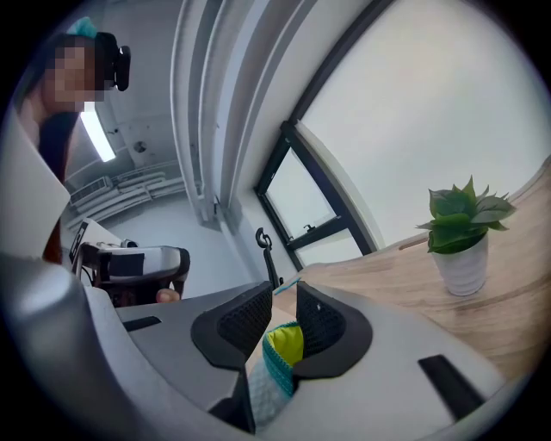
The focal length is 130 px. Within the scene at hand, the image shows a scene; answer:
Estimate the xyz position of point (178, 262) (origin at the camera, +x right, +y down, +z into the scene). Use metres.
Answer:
(-0.084, 0.036, 0.089)

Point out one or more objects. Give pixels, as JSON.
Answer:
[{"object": "pouch", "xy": [279, 350]}]

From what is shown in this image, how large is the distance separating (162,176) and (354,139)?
9.569 feet

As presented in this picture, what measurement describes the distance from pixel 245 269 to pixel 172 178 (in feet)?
7.093

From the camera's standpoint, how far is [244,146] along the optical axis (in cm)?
105.7

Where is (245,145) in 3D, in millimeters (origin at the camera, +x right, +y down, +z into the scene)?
(-298, -640, 1028)

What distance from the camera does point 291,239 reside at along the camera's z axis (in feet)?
5.008

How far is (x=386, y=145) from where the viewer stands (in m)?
0.536

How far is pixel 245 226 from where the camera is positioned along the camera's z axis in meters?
1.692

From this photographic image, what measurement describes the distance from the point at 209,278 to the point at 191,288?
0.345 m

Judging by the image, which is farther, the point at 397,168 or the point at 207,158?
the point at 207,158

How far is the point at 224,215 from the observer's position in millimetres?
2110

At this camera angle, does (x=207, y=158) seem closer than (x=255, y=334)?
No

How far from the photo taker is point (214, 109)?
709 mm

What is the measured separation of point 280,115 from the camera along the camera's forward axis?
842 mm

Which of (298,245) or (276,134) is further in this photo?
(298,245)

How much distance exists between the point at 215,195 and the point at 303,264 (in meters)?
1.700

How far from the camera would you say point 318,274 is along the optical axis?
625 millimetres
